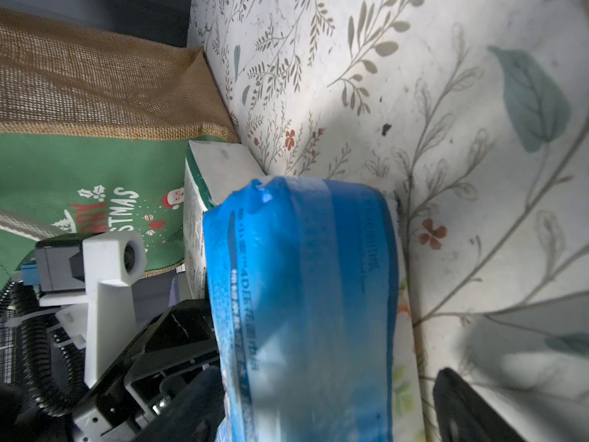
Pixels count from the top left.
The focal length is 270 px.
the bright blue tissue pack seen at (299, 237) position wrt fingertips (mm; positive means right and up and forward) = -10, +51, +7
